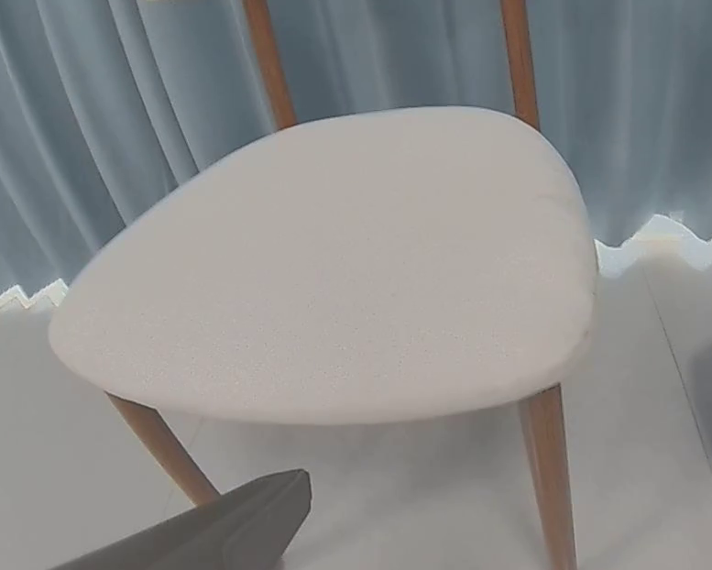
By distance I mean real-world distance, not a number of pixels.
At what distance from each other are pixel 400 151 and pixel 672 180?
0.662m

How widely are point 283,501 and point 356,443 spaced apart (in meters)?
0.651

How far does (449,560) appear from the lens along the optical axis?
21.52 inches

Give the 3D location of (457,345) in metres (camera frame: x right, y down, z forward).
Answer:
(0.048, 0.030, 0.229)

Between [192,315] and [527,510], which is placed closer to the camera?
[192,315]

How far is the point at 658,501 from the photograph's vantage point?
49.1cm

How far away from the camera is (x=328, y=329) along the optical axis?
26.7cm

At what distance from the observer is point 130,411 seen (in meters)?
0.385

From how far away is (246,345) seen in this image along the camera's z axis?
10.85 inches

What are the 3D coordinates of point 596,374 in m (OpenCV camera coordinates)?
(0.361, 0.146, 0.665)

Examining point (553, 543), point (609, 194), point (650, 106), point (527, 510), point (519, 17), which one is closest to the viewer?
point (553, 543)

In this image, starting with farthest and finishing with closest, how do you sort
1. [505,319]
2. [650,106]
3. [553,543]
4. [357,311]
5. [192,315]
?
[650,106], [553,543], [192,315], [357,311], [505,319]

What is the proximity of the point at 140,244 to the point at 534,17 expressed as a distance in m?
0.602

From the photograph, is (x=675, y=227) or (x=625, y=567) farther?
(x=675, y=227)

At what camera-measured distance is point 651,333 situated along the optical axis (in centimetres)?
68.0

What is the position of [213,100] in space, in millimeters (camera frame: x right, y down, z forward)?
(-258, -308, 811)

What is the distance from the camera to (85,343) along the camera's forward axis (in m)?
0.321

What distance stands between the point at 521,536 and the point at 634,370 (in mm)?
310

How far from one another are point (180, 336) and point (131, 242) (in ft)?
0.492

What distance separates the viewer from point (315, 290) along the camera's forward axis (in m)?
0.293

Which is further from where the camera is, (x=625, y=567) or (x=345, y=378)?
(x=625, y=567)

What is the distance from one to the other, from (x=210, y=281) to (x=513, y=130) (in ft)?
0.915

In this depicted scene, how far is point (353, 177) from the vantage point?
39.0cm
